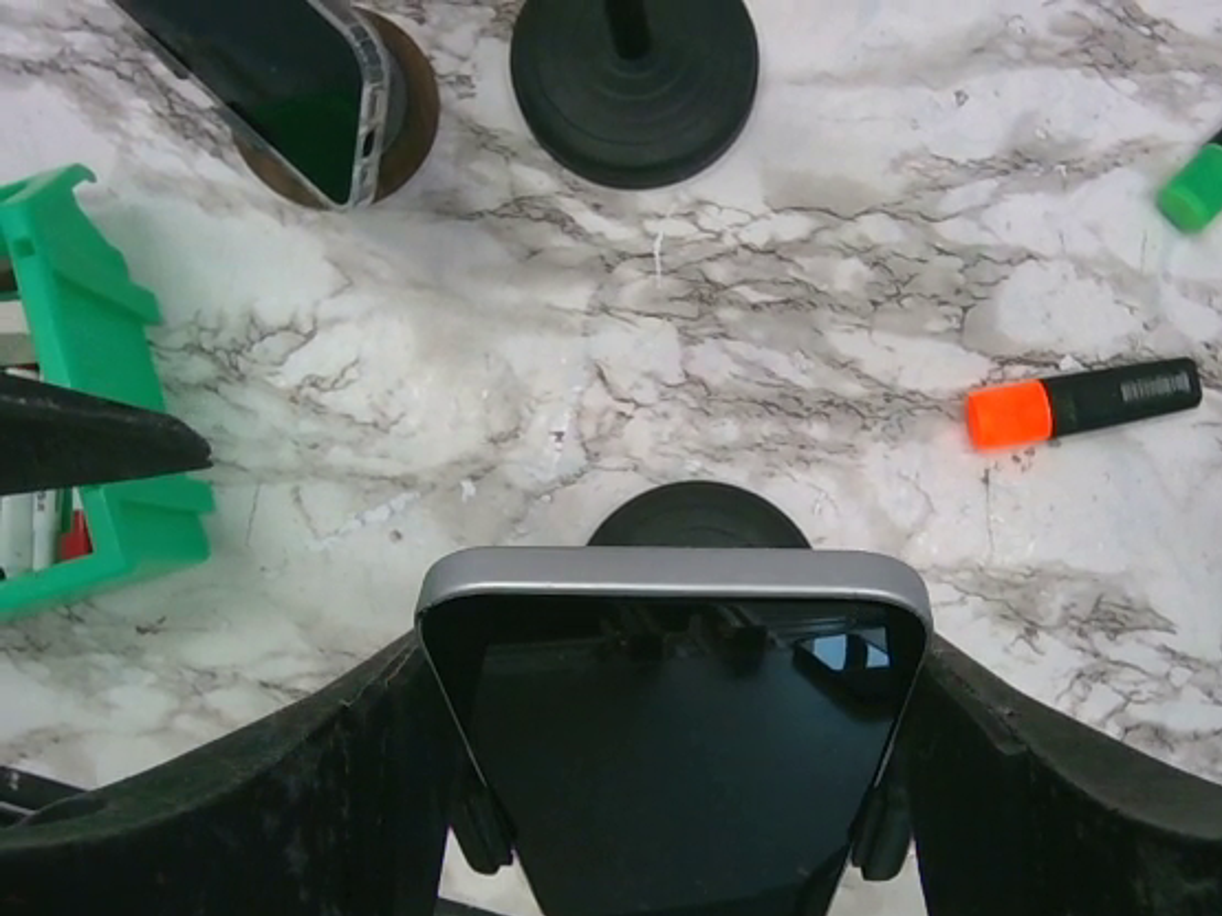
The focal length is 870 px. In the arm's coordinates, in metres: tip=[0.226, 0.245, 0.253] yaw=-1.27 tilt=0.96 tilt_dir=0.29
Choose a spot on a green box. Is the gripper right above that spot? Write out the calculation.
Green box: at (91, 318)
Spot straight below the gripper: (677, 647)
Error right in the picture ≈ -0.237 m
Error up in the picture ≈ 0.126 m
Picture right, in the arm's axes = (cos(yaw), sin(yaw)) = (cos(-1.27), sin(-1.27)) = (0.296, -0.955)
Picture up, in the arm's axes = (-sin(yaw), cos(yaw)) = (0.955, 0.296)
Move = error right × picture right + error up × picture up = -0.237 × (0.296, -0.955) + 0.126 × (0.955, 0.296) = (0.050, 0.264) m
Goal = tip + move = (0.226, 0.245) + (0.050, 0.264) = (0.276, 0.509) m
Length of the move = √(0.050² + 0.264²) = 0.269 m
Lined up (within 0.02 m)? 0.269 ≥ 0.02, so no
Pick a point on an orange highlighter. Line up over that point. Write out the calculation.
Orange highlighter: at (1024, 412)
Spot straight below the gripper: (677, 647)
Error right in the picture ≈ 0.145 m
Error up in the picture ≈ 0.091 m
Picture right, in the arm's axes = (cos(yaw), sin(yaw)) = (cos(-1.27), sin(-1.27)) = (0.296, -0.955)
Picture up, in the arm's axes = (-sin(yaw), cos(yaw)) = (0.955, 0.296)
Move = error right × picture right + error up × picture up = 0.145 × (0.296, -0.955) + 0.091 × (0.955, 0.296) = (0.130, -0.112) m
Goal = tip + move = (0.226, 0.245) + (0.130, -0.112) = (0.356, 0.133) m
Length of the move = √(0.130² + (-0.112)²) = 0.172 m
Lined up before the move (within 0.02 m)? 0.172 ≥ 0.02, so no
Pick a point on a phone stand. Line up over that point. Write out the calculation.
Phone stand: at (633, 89)
Spot straight below the gripper: (677, 647)
Error right in the picture ≈ -0.023 m
Error up in the picture ≈ 0.235 m
Picture right, in the arm's axes = (cos(yaw), sin(yaw)) = (cos(-1.27), sin(-1.27)) = (0.296, -0.955)
Picture up, in the arm's axes = (-sin(yaw), cos(yaw)) = (0.955, 0.296)
Move = error right × picture right + error up × picture up = -0.023 × (0.296, -0.955) + 0.235 × (0.955, 0.296) = (0.218, 0.092) m
Goal = tip + move = (0.226, 0.245) + (0.218, 0.092) = (0.444, 0.337) m
Length of the move = √(0.218² + 0.092²) = 0.237 m
Lined up before the move (within 0.02 m)? 0.237 ≥ 0.02, so no
